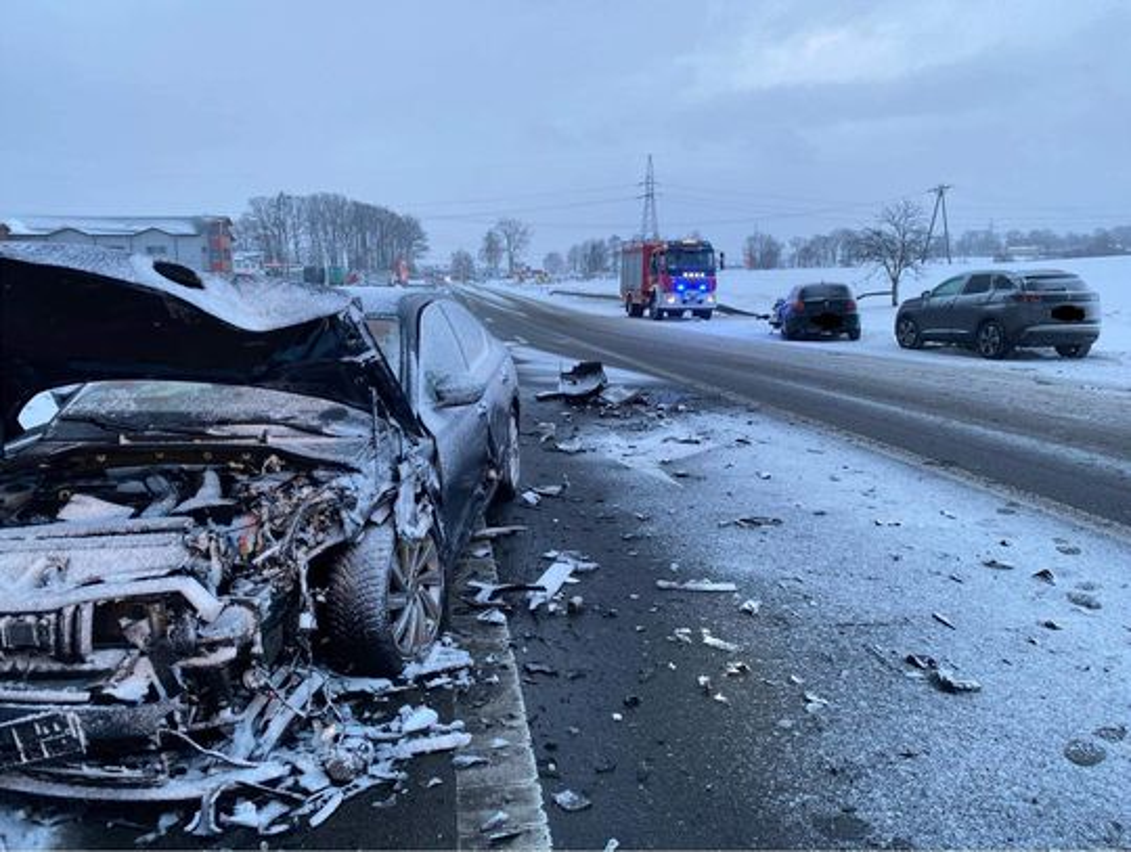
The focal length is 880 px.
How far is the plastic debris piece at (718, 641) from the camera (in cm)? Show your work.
Edge pixels: (700, 630), (738, 651)
Actual size ~ 21.1 cm
Size in the image = sqrt((738 - 700)**2 + (651 - 630)**2) = 43 px
Depth = focal length * actual size / size in the image = 880 * 21.1 / 43 = 431.8 cm
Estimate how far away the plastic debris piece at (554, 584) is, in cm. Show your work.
Edge pixels: (573, 560), (528, 607)
Actual size ~ 37.7 cm
Size in the image = sqrt((573 - 528)**2 + (607 - 560)**2) = 65 px
Depth = focal length * actual size / size in the image = 880 * 37.7 / 65 = 510.4 cm
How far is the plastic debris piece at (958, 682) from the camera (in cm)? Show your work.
Edge pixels: (930, 672), (979, 691)
Actual size ~ 22.7 cm
Size in the image = sqrt((979 - 930)**2 + (691 - 672)**2) = 53 px
Depth = focal length * actual size / size in the image = 880 * 22.7 / 53 = 376.9 cm
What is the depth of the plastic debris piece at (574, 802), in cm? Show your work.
Edge pixels: (553, 794), (588, 808)
Actual size ~ 12.8 cm
Size in the image = sqrt((588 - 553)**2 + (808 - 794)**2) = 38 px
Depth = focal length * actual size / size in the image = 880 * 12.8 / 38 = 296.4 cm
